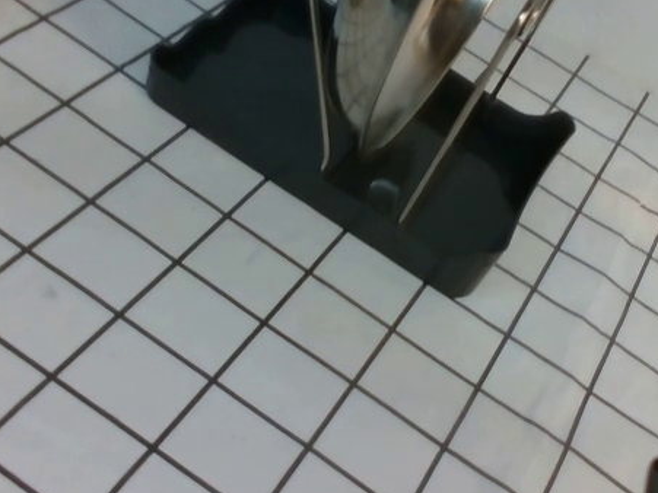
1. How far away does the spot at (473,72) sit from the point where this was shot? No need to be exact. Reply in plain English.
The spot at (473,72) is at a depth of 567 mm.
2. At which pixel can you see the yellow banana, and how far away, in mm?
The camera can't see the yellow banana from here.
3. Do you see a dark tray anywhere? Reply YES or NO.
YES
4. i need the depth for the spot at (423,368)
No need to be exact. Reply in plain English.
Relative to the camera, the spot at (423,368) sits at a depth of 407 mm.
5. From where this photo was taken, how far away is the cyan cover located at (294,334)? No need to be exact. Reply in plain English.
No cyan cover in view, so I can't say.
